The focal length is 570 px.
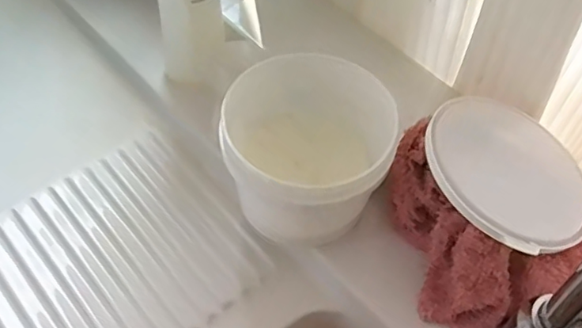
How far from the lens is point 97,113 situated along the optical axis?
0.95 metres

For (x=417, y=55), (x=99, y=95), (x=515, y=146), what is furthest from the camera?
(x=99, y=95)

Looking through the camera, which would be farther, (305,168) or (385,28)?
(385,28)

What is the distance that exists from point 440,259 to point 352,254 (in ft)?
0.24

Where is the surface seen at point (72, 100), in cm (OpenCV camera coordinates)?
(-34.8, -10.1, 91.2)

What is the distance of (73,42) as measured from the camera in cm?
86.8

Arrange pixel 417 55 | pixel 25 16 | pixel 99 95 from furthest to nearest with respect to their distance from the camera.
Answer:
pixel 99 95 → pixel 25 16 → pixel 417 55

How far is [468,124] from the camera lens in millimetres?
414

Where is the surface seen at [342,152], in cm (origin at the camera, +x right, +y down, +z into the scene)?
(4.3, -1.0, 48.4)

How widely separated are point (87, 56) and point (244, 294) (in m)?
0.59

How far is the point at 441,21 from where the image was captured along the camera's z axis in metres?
0.48

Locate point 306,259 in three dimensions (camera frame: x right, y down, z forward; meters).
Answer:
(0.012, 0.074, 0.447)

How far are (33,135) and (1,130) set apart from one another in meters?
0.05

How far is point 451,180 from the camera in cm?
36.4

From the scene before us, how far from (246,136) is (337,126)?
7.6cm

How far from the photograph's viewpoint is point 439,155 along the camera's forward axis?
381 millimetres

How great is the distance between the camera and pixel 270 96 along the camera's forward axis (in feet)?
1.48

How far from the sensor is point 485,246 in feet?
1.28

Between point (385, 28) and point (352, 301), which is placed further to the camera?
point (385, 28)

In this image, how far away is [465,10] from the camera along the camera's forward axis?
0.45m

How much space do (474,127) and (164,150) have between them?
0.27 metres

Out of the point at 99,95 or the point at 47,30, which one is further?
the point at 99,95

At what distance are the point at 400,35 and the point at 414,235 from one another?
0.19m
